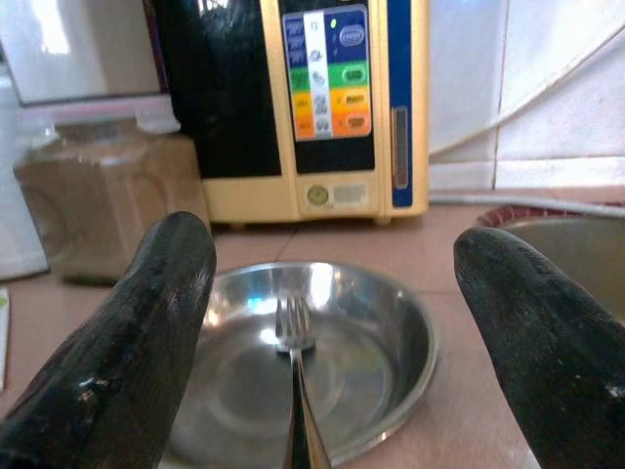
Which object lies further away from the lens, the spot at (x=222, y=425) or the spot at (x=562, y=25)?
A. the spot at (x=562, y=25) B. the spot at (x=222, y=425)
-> A
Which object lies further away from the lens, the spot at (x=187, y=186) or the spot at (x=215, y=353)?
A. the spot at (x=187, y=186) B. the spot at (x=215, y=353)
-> A
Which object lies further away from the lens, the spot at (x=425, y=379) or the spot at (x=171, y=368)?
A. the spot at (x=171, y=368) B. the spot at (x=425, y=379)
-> B
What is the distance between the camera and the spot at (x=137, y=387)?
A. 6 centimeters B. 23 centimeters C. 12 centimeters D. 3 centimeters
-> A
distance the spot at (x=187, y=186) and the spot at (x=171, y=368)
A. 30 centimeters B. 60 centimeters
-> A
